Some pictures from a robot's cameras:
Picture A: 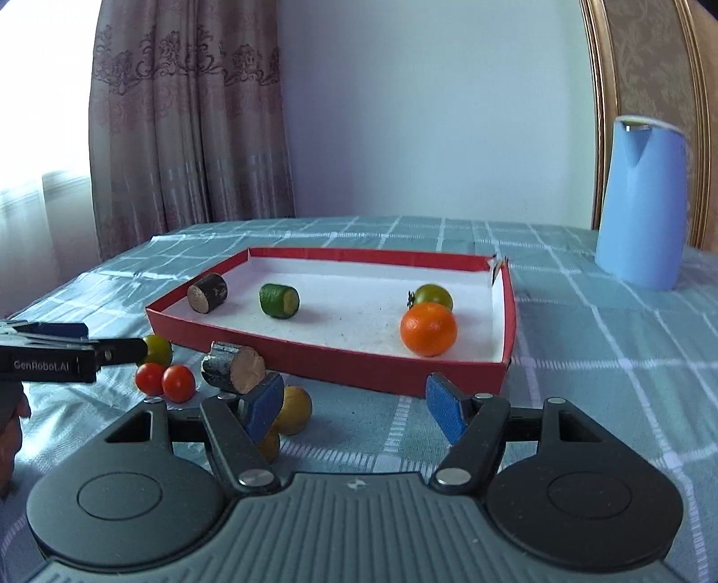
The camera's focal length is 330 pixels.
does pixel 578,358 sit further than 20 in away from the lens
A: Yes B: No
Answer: B
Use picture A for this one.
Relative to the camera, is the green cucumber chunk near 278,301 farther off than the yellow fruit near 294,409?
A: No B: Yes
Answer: B
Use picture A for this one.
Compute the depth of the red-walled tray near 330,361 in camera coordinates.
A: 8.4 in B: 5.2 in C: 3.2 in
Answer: A
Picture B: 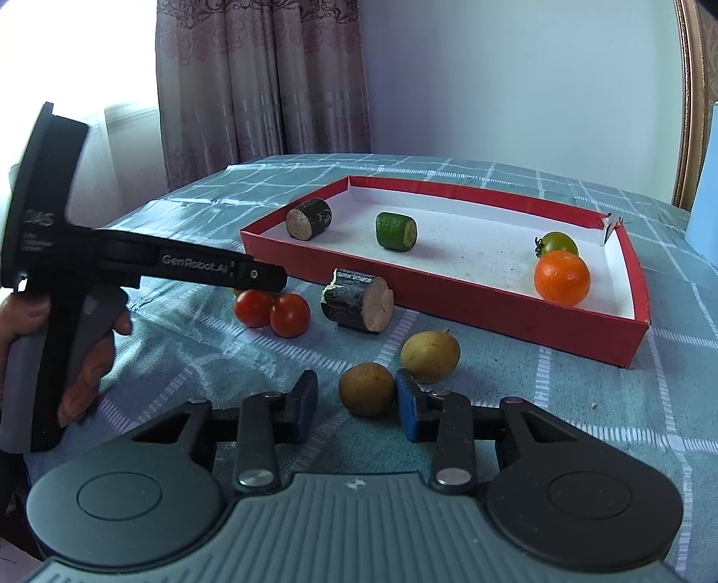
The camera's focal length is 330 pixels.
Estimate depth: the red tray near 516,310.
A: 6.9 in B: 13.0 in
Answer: A
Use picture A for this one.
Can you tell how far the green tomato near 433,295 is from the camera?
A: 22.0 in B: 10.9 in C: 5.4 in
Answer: B
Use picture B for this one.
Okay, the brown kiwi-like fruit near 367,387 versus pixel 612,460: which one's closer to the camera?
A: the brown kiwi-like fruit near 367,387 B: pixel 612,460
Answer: B
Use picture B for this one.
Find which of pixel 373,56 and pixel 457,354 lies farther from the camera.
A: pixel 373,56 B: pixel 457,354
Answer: A
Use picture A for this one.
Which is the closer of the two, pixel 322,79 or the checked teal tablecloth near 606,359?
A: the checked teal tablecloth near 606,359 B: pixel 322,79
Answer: A
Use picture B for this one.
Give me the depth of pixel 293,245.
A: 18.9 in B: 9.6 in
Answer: B
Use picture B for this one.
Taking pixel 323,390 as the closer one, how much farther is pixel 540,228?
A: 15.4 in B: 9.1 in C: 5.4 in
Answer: C
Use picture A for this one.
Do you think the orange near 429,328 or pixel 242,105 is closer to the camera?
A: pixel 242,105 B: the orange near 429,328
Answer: B
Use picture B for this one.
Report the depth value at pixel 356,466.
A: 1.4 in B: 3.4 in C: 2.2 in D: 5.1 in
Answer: D
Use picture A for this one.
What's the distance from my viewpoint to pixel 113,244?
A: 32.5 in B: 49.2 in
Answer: A
